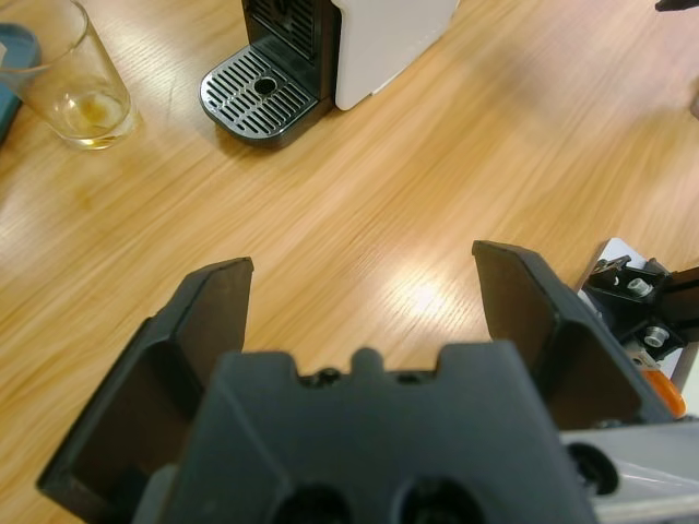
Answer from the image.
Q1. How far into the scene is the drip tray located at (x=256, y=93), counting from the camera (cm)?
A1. About 27.7 centimeters

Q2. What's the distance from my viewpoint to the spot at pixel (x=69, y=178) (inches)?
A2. About 10.2 inches

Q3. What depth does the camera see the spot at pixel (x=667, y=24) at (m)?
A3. About 0.446 meters

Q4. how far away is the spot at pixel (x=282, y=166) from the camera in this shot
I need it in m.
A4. About 0.292 meters

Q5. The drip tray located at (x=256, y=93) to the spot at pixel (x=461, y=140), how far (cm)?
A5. About 20.0 centimeters

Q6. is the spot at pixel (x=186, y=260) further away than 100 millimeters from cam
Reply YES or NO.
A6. YES

